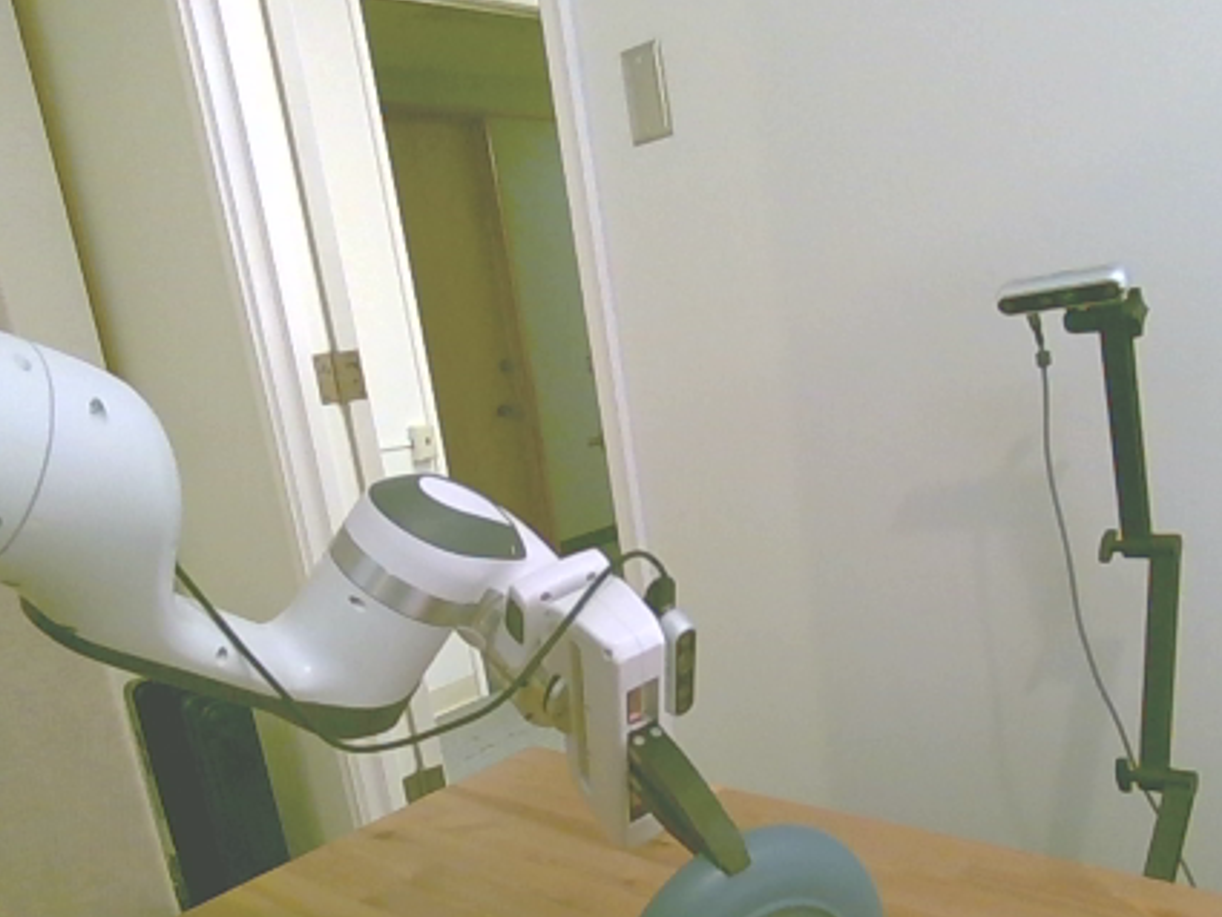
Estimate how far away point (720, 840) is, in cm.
64.0
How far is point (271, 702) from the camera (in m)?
0.681
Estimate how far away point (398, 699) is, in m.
0.728
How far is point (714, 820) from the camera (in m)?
0.647
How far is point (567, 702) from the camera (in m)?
0.722
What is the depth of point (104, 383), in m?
0.520
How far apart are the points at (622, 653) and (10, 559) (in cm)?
29.7
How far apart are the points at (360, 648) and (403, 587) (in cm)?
4.8
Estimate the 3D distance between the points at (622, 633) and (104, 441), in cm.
27.1
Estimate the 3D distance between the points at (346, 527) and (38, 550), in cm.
21.1
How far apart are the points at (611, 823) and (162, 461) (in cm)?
35.8
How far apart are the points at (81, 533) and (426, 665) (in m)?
0.253
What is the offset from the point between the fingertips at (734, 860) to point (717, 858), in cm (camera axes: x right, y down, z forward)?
-1.0, -0.3, -0.8
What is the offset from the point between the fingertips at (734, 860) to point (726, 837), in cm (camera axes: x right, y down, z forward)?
-0.5, -1.3, 0.0
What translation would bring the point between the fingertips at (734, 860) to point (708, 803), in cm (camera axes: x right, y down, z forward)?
-1.5, -3.1, 1.2
